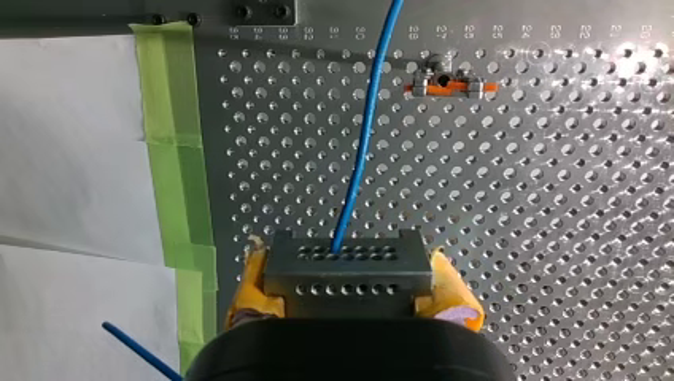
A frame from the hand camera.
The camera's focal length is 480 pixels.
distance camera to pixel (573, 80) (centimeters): 35.0
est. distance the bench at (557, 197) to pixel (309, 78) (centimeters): 21.9
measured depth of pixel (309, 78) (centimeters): 37.9
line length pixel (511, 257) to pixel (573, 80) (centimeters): 14.8
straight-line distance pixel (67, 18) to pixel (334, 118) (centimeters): 23.7
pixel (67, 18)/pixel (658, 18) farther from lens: pixel (67, 18)
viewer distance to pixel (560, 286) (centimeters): 40.2
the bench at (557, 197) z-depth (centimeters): 38.2
